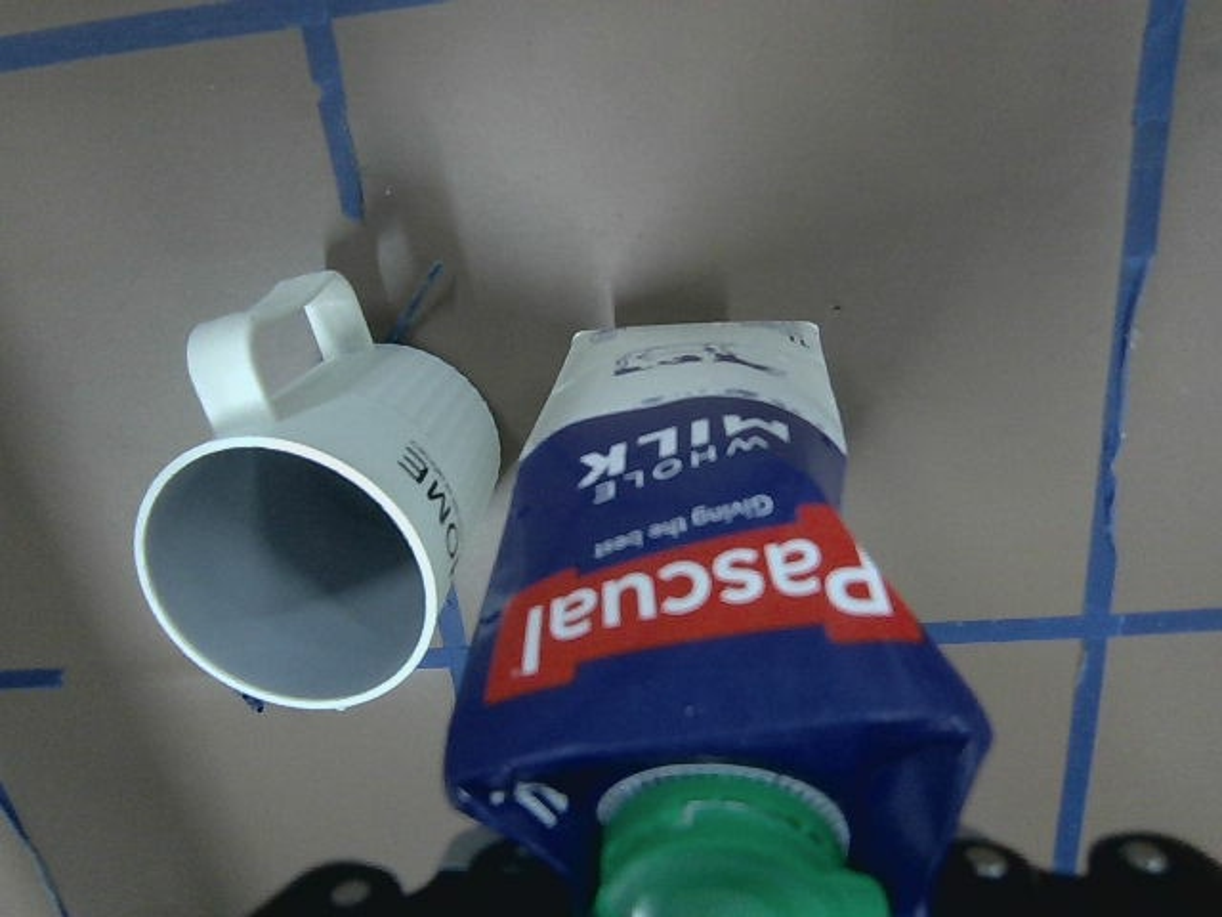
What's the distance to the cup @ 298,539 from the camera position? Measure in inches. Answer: 11.8 in
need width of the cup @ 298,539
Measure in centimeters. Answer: 7.3 cm
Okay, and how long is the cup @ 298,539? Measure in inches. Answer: 4.7 in
